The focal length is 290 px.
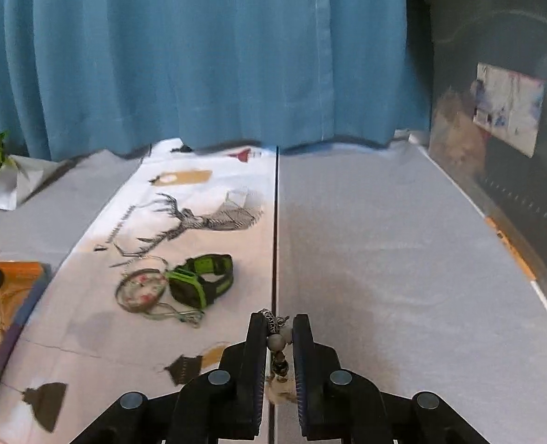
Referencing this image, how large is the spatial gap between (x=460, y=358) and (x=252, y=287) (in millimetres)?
224

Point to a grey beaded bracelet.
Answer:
(279, 343)

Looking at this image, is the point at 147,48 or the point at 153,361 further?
the point at 147,48

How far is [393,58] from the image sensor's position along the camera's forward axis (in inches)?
18.14

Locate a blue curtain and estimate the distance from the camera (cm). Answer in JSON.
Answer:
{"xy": [193, 48], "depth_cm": 46.5}

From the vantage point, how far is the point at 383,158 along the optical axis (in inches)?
22.31

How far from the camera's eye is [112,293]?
28.9cm

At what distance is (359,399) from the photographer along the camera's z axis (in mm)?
59

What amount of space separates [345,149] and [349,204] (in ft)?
0.776

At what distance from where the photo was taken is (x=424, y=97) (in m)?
0.555

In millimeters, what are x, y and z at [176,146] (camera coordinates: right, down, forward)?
(-244, -195, 678)

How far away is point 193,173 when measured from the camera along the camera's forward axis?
54.1cm

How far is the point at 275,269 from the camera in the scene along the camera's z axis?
1.034 feet

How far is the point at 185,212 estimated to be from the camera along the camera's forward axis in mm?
422

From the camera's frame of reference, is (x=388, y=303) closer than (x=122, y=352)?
No

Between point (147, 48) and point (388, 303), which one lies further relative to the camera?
point (147, 48)

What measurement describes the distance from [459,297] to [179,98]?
0.594 metres

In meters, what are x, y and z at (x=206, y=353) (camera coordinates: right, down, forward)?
(-0.060, 0.116, 0.230)

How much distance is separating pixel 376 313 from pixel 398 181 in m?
0.299
